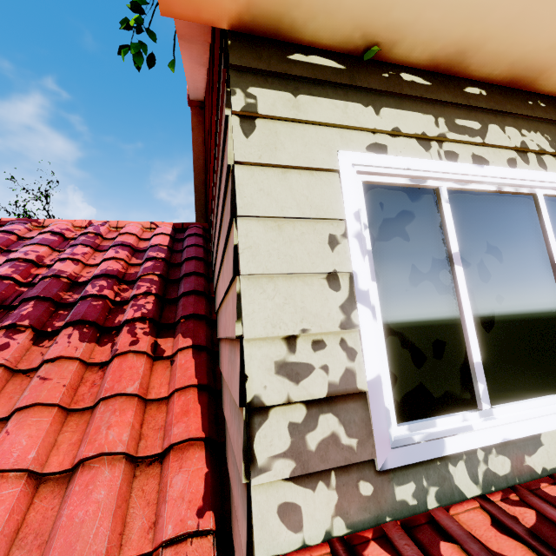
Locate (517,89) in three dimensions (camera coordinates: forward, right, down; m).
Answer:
(1.83, 1.57, -1.24)

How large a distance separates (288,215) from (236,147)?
1.24 ft

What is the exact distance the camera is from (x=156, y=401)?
2.12 meters

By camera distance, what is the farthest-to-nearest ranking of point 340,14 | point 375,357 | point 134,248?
point 134,248 → point 340,14 → point 375,357

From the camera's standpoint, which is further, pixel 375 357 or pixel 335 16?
pixel 335 16

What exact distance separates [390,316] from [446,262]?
1.51ft

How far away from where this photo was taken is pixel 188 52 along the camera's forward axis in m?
2.71

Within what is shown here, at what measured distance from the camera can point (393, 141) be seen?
4.81 feet

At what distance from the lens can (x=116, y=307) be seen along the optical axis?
2.96m

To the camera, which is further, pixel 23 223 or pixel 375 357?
pixel 23 223

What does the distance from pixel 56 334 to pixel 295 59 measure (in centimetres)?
290

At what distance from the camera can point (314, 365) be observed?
111cm

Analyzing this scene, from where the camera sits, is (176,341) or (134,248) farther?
(134,248)

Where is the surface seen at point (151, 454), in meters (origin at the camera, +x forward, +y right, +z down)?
(1.78, -0.81, 1.13)

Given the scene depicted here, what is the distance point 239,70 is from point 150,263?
2.84 meters

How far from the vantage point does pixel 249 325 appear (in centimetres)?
108

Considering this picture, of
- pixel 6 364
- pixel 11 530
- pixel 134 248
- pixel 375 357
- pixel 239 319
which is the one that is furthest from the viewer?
pixel 134 248

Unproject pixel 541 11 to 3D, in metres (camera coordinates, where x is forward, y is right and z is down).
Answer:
(1.36, 1.29, -1.31)

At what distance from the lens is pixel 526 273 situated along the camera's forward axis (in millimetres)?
1584

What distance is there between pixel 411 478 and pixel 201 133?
22.2 feet

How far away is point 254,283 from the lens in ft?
3.69

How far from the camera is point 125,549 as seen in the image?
1.40 metres

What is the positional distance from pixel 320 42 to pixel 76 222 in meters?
4.59
